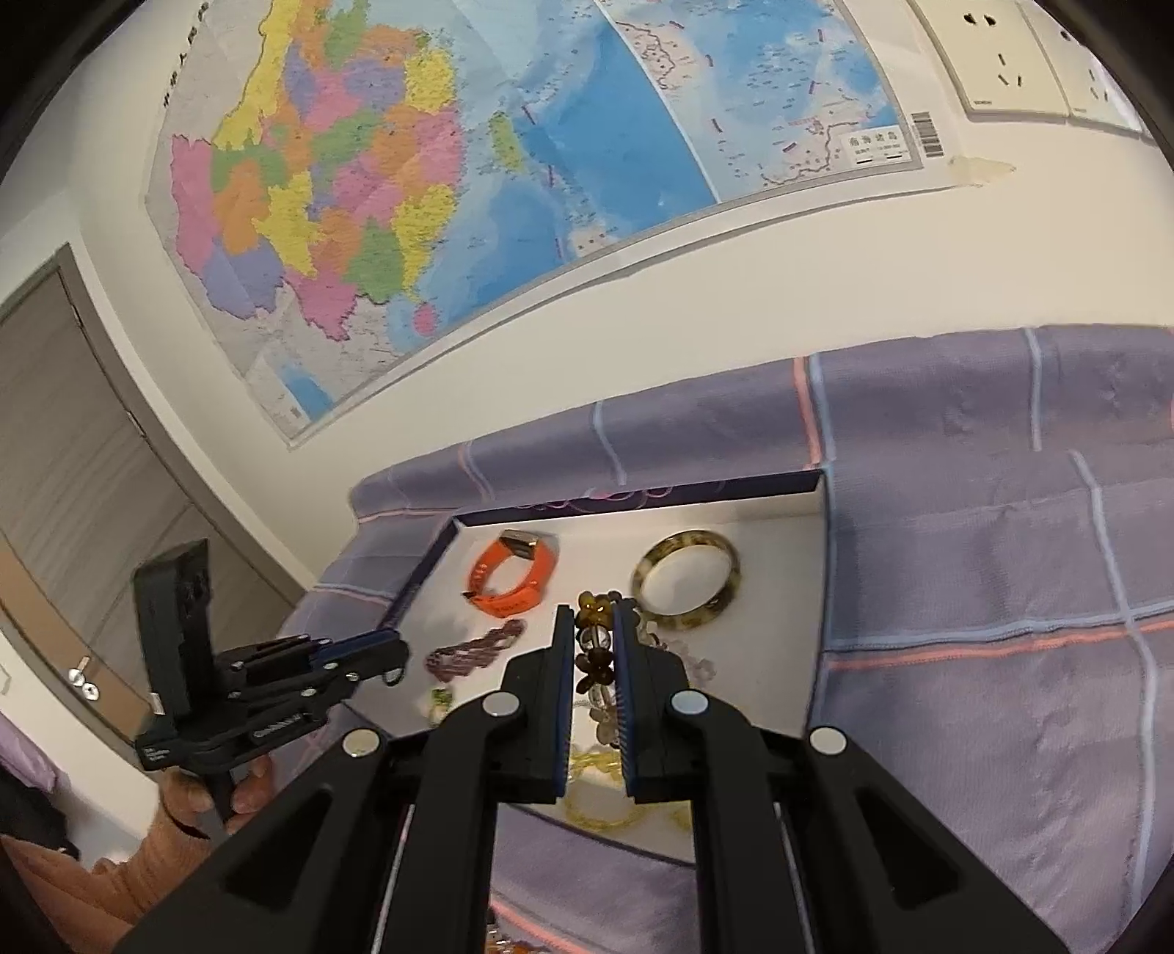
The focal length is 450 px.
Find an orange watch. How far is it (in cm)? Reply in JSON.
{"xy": [523, 597], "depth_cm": 27.8}
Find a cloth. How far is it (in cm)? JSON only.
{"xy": [952, 674], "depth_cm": 12.7}
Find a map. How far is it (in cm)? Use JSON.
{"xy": [365, 173], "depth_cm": 26.6}
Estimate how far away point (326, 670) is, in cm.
19.5
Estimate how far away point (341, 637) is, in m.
0.374
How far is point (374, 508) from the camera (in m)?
0.605
